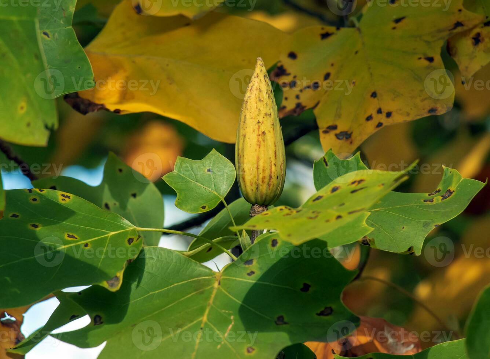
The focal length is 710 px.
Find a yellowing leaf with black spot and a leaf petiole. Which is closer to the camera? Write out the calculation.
Yellowing leaf with black spot: at (332, 210), depth ≈ 29.1 cm
Leaf petiole: at (188, 235), depth ≈ 36.1 cm
Compare the depths: 29.1 < 36.1
Answer: yellowing leaf with black spot
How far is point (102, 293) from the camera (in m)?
0.339
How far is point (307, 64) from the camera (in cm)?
46.8
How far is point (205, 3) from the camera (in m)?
0.433
